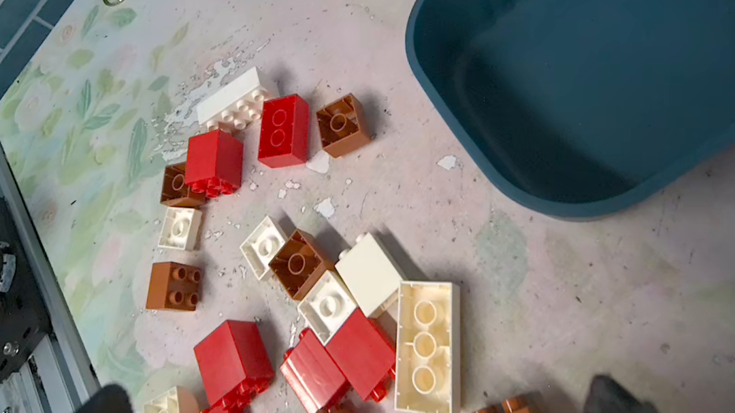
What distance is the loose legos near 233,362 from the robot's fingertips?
226 mm.
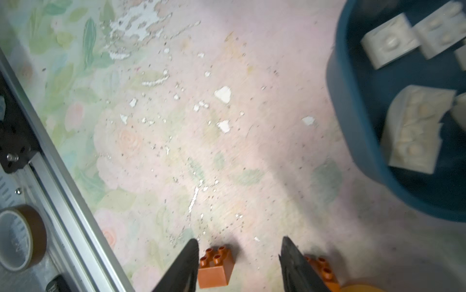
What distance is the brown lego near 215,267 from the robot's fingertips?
94 mm.
